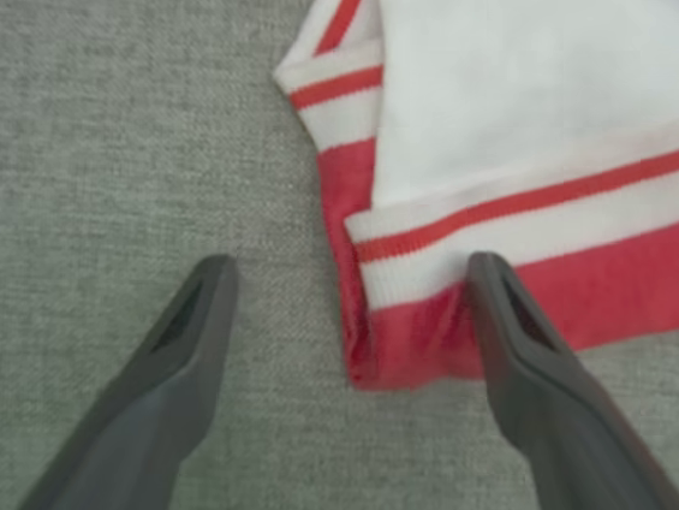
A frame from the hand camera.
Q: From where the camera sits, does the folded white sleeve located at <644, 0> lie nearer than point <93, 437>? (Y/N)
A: N
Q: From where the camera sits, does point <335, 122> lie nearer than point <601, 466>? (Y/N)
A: N
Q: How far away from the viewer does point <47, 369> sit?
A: Around 98 mm
